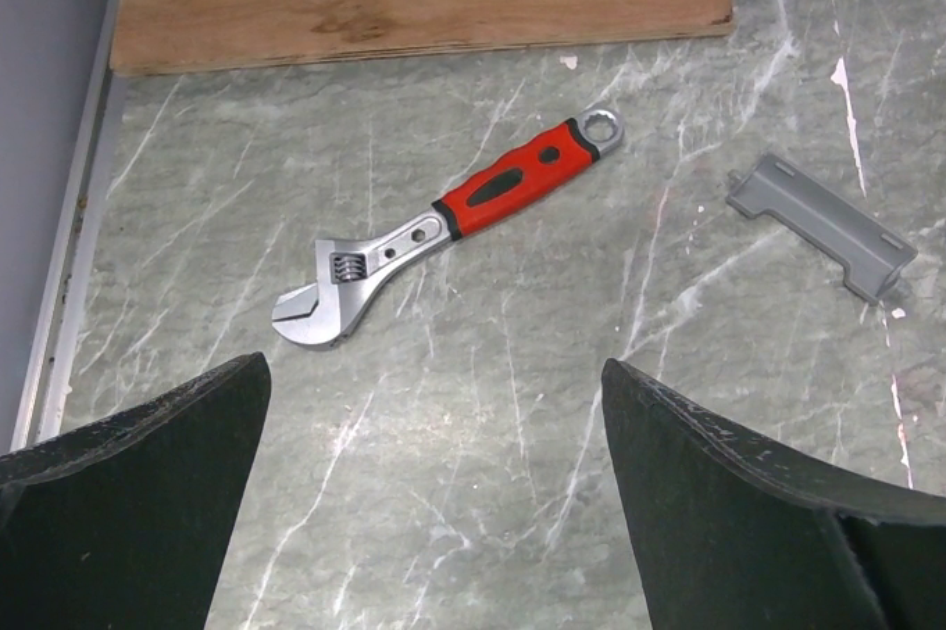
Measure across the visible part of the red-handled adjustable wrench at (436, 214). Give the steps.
Actual size ≈ 23.6 cm
Opposite edges: (275, 328), (579, 114)
Apparent size = √((579 − 275)² + (328 − 114)²) = 372 px
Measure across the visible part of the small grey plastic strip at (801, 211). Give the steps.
Actual size ≈ 10.3 cm
Opposite edges: (749, 174), (897, 279)
Apparent size = √((897 − 749)² + (279 − 174)²) = 181 px
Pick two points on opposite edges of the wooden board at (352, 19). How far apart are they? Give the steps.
Actual size ≈ 43.9 cm
Opposite edges: (117, 19), (731, 19)
Apparent size = 731 − 117 = 614 px
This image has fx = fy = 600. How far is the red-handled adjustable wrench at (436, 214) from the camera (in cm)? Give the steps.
Distance from the camera = focal length × actual size ÷ apparent size = 600 × 23.6 ÷ 372 = 38.1 cm
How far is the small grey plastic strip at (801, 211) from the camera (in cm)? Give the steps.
Distance from the camera = focal length × actual size ÷ apparent size = 600 × 10.3 ÷ 181 = 34.1 cm
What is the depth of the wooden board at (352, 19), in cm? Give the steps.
Distance from the camera = focal length × actual size ÷ apparent size = 600 × 43.9 ÷ 614 = 42.9 cm
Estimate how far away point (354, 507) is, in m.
0.35
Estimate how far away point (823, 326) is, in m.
0.35
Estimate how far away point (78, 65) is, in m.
0.47
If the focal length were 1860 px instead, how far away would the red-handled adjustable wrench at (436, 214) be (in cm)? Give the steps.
Distance from the camera = focal length × actual size ÷ apparent size = 1860 × 23.6 ÷ 372 = 118.0 cm
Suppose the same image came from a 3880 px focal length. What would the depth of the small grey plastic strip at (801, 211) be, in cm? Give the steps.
Distance from the camera = focal length × actual size ÷ apparent size = 3880 × 10.3 ÷ 181 = 220.8 cm
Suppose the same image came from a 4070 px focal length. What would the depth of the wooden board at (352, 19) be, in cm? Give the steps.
Distance from the camera = focal length × actual size ÷ apparent size = 4070 × 43.9 ÷ 614 = 291.0 cm
